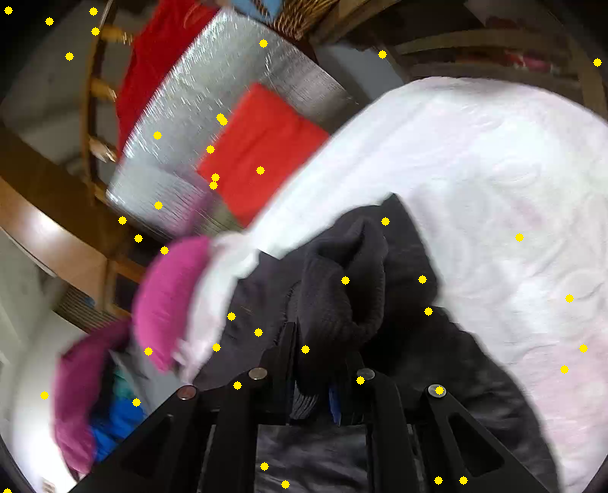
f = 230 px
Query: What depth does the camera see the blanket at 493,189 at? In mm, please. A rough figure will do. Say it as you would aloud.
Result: One hundred fifty-three millimetres.
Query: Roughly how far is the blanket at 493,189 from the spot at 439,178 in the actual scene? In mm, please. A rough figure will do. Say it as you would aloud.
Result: Sixty-nine millimetres.
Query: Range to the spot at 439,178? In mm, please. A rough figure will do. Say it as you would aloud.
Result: Two hundred eleven millimetres.
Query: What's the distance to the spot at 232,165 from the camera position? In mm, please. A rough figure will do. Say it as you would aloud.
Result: Six hundred eighty-seven millimetres.
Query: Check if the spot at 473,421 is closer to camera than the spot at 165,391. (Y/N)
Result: Y.
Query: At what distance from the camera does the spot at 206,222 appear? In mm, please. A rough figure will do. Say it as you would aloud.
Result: Nine hundred forty-nine millimetres.
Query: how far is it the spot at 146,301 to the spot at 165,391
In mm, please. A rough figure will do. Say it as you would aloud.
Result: Three hundred nineteen millimetres.
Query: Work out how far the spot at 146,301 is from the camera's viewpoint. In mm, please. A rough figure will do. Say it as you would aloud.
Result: Five hundred twenty-nine millimetres.
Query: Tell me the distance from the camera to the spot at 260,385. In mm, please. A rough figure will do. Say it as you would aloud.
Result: Seventy-one millimetres.
